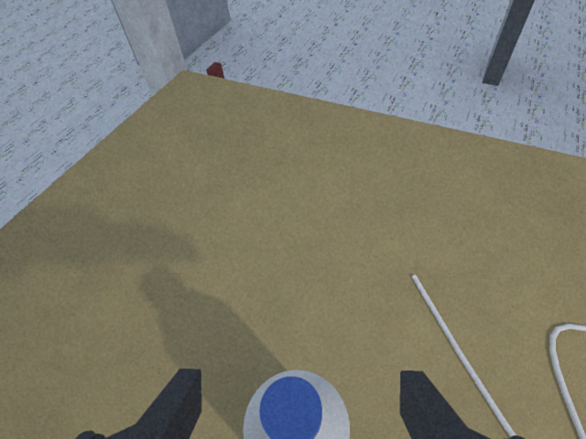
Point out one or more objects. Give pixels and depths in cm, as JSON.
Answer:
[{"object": "bottle", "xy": [296, 409], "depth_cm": 17.3}]

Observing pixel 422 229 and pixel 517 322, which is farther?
pixel 422 229

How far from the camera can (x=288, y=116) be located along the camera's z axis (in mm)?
563

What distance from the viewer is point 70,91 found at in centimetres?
215.2

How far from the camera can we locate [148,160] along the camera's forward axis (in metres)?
0.521

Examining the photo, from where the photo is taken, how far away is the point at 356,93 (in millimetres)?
1963

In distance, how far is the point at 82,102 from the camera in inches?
81.62

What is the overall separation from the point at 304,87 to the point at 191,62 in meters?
0.775

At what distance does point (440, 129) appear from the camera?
523 millimetres

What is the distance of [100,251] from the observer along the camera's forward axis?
0.428 metres

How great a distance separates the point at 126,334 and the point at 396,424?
26.5 cm

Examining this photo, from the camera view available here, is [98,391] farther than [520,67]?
No

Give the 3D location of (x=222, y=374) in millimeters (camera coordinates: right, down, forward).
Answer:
(-65, 142, 334)

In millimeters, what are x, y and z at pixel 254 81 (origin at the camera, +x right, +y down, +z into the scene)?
(-224, -793, 2097)

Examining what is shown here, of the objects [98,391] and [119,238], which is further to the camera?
[119,238]

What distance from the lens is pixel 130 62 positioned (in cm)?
232.1

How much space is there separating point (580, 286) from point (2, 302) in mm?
604

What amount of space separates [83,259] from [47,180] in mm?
1575
